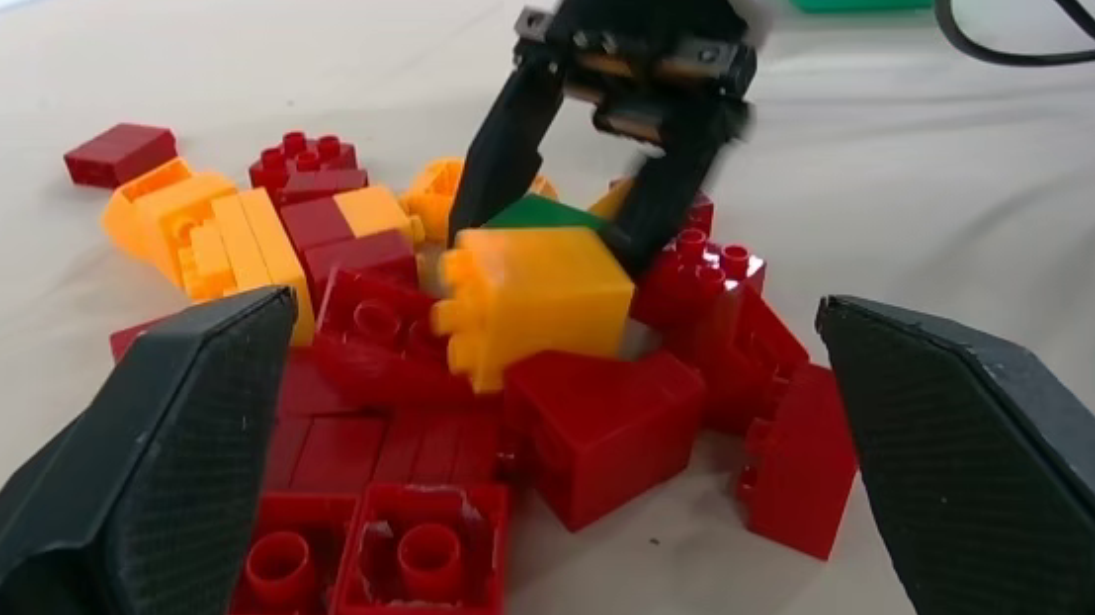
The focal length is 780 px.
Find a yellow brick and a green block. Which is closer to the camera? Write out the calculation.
Yellow brick: at (536, 287), depth: about 18.1 cm
Green block: at (528, 212), depth: about 23.1 cm
Comparison: 18.1 < 23.1
Closer to the camera: yellow brick
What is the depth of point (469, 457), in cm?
17.6
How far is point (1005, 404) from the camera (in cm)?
6.9
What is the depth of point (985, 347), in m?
0.077
